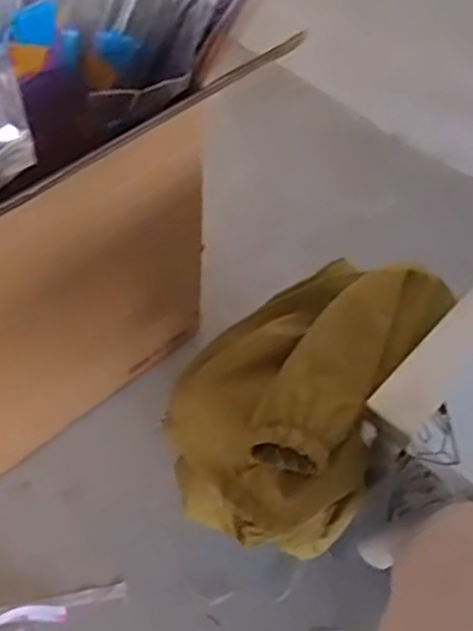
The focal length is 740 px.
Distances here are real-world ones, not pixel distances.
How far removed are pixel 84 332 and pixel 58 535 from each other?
29.5cm

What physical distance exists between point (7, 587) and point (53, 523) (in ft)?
0.35

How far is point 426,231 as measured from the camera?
157.0cm

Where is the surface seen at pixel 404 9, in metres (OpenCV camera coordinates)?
(0.290, -0.531, 1.325)

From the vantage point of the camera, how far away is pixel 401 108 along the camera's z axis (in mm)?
1454

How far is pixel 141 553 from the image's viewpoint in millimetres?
1012

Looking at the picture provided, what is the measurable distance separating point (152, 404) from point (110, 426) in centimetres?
7.5

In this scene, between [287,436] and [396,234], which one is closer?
[287,436]

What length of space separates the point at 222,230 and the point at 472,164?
1.622ft

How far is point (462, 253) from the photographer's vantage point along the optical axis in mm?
1543

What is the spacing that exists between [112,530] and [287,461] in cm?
41.2

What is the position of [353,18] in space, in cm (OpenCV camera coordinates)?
(21.4, -55.1, 141.1)

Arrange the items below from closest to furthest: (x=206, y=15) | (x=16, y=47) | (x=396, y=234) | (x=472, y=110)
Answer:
(x=16, y=47) < (x=206, y=15) < (x=472, y=110) < (x=396, y=234)

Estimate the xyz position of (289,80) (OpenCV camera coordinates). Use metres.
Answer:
(0.104, -0.474, 1.518)

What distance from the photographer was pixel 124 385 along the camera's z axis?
45.90 inches

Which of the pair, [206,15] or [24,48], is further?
[206,15]

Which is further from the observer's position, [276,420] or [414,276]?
[414,276]

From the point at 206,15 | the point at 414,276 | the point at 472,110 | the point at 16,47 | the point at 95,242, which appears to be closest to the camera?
the point at 16,47

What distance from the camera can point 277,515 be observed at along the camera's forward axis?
73.0 cm

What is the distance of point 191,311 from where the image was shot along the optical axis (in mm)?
1163

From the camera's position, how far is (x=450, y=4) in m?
1.26

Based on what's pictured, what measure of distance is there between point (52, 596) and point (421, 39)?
3.609ft

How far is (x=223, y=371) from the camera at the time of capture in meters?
0.82
